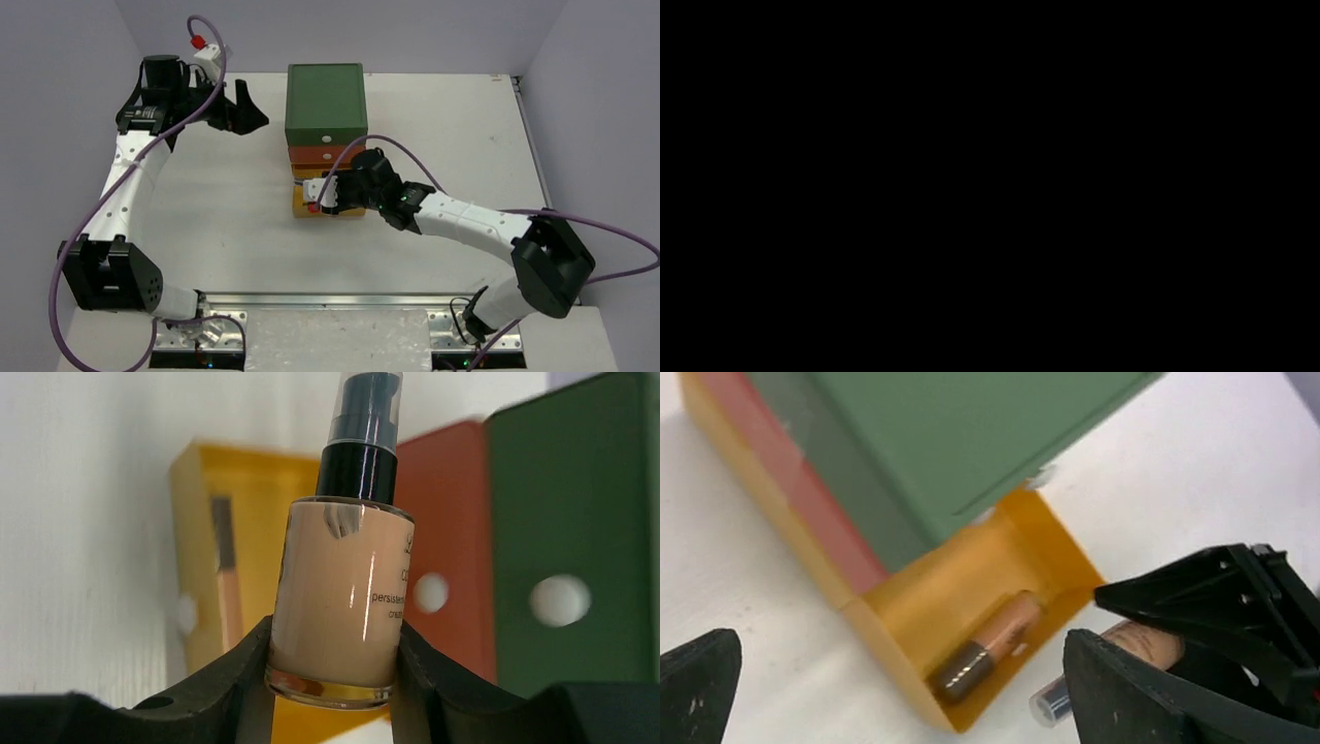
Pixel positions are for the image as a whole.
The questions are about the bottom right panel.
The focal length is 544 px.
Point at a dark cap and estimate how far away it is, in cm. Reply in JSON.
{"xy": [964, 672], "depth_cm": 42.9}
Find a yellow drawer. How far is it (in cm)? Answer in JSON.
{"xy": [932, 593], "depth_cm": 46.0}
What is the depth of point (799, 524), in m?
0.360
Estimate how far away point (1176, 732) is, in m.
0.085
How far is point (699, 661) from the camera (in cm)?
12.5
